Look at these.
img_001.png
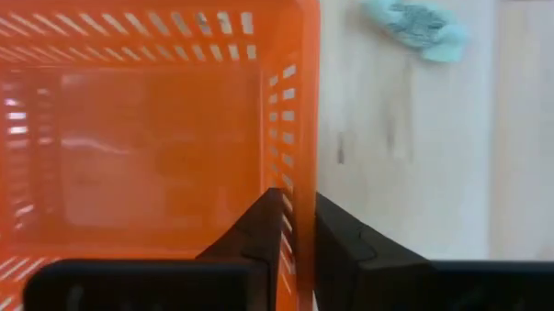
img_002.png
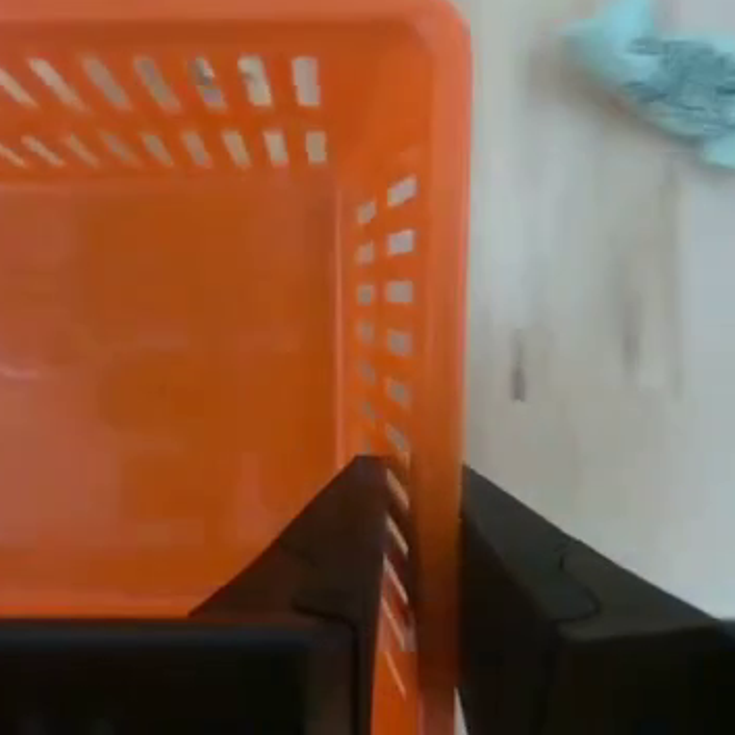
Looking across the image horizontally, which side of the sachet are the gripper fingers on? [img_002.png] left
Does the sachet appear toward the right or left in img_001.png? right
